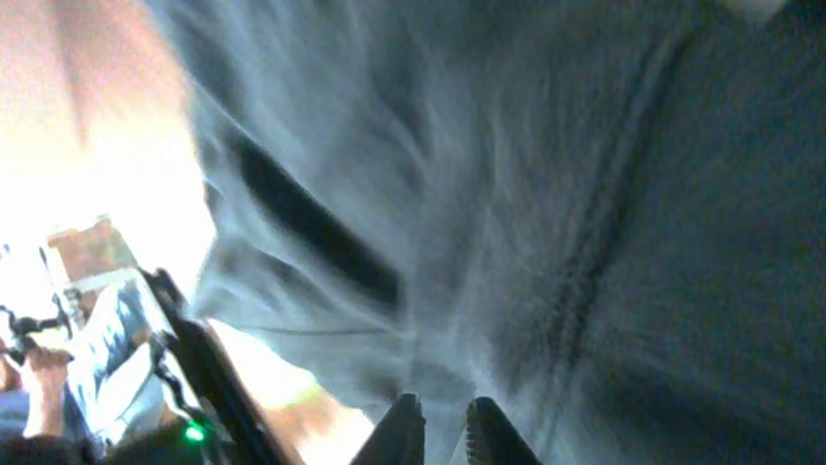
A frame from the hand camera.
### Along the gripper's forward direction, how far do the fingertips have left to the cloth @ (x=552, y=195)? No need to be exact.
3cm

### To point the jaws dead-on at the cloth @ (x=552, y=195), how much should they move horizontally and vertically in the gripper frame?
a) right by 3cm, then up by 4cm
b) right by 3cm, then down by 4cm
c) left by 3cm, then up by 4cm
d) left by 3cm, then down by 4cm
a

